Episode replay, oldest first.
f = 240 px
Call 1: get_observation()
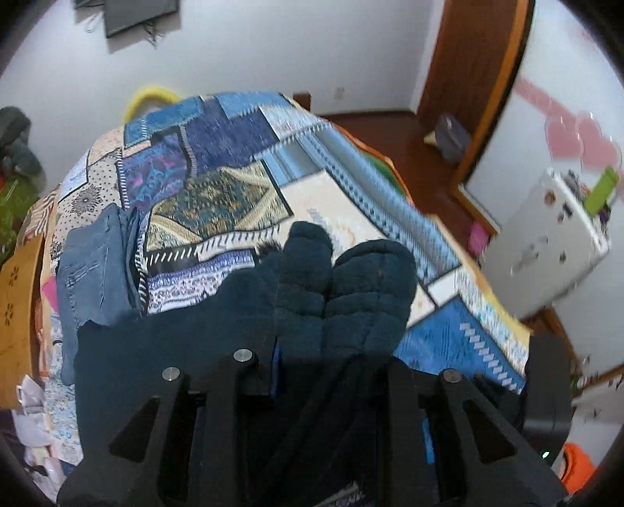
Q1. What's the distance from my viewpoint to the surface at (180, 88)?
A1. I'd say 96.4 centimetres.

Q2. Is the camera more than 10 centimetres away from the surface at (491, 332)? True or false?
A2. true

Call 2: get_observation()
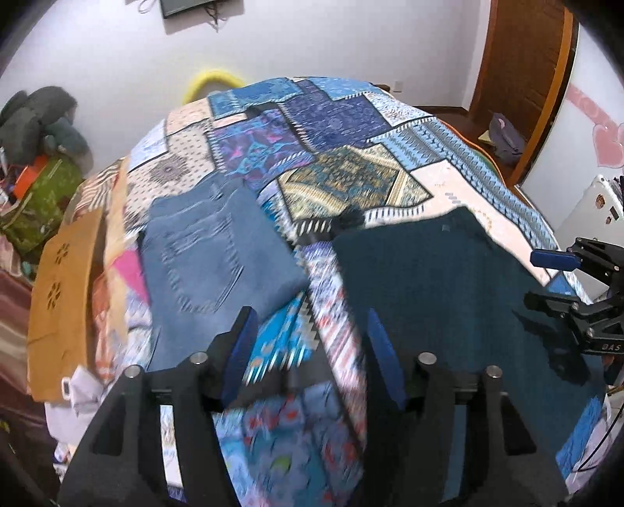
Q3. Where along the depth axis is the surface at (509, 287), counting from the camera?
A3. Estimated at 18.3 centimetres.

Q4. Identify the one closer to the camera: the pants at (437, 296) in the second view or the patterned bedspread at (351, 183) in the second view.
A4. The pants is closer.

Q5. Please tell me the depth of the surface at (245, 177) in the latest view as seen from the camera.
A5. It's 45.1 centimetres away.

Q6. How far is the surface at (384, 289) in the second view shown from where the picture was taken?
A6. 21.0 centimetres or so.

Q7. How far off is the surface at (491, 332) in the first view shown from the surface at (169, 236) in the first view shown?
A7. My estimate is 46.2 centimetres.

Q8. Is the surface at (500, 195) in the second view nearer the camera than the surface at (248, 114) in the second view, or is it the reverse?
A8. That would be the surface at (500, 195) in the second view.

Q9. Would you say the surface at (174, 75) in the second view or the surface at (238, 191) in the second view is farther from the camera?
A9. Probably the surface at (174, 75) in the second view.

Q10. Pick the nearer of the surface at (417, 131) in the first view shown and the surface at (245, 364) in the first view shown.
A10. The surface at (245, 364) in the first view shown is in front.

